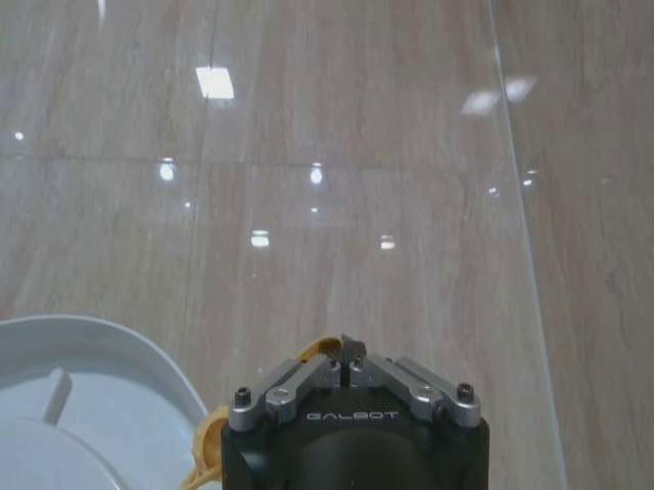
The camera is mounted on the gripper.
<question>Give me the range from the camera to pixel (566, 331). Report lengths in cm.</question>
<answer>59.5</answer>
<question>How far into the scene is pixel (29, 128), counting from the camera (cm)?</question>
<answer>70.8</answer>
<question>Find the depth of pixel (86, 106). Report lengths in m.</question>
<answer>0.729</answer>
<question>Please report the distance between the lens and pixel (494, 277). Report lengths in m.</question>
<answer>0.674</answer>
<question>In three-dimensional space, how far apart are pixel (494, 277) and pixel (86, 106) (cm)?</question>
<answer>92.2</answer>
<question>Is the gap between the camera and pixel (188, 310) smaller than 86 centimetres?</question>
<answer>yes</answer>
